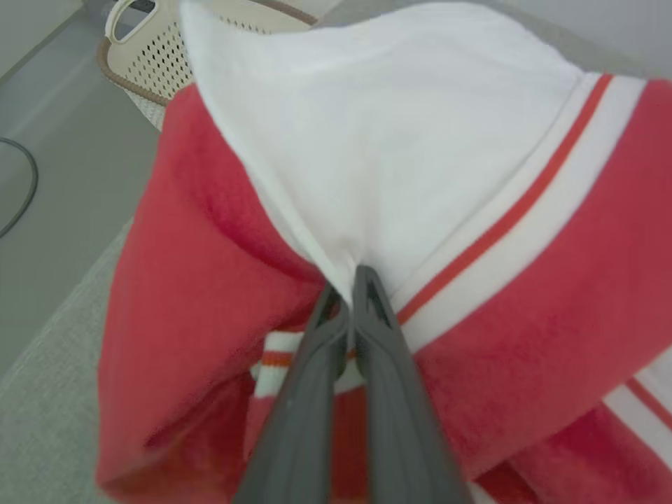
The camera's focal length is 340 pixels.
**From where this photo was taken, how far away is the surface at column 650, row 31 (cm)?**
28.7

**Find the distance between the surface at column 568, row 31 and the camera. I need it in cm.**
32.1

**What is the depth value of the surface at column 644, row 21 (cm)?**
28.4

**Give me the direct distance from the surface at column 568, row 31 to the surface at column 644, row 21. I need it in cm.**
6.2

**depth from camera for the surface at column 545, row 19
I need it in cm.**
32.2

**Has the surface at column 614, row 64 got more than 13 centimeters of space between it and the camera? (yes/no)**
Yes

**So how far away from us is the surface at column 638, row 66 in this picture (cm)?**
31.5

